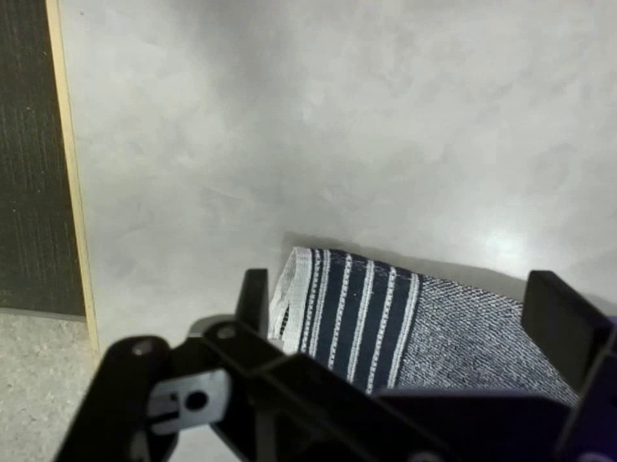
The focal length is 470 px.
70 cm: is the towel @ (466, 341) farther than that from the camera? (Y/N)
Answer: N
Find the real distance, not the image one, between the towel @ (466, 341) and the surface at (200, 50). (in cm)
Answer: 33.0 cm
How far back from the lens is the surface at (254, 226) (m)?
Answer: 0.423 m
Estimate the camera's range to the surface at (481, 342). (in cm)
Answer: 41.3 cm
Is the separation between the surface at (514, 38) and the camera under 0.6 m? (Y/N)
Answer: Y
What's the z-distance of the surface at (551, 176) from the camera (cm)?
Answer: 38.6 cm
